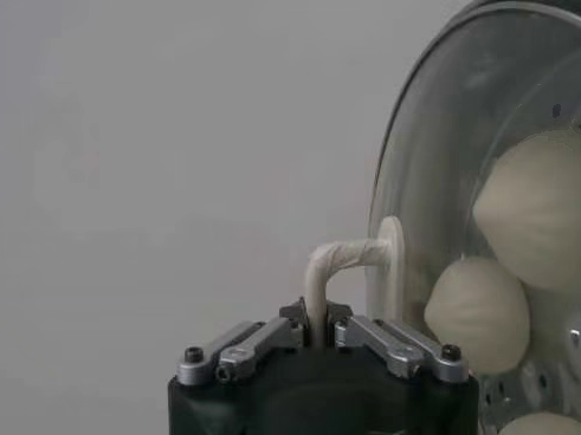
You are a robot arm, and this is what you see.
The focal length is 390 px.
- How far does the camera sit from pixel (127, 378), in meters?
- 0.497m
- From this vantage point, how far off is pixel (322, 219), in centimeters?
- 51.3cm
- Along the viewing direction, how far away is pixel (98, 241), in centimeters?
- 49.2cm
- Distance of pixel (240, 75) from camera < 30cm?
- No
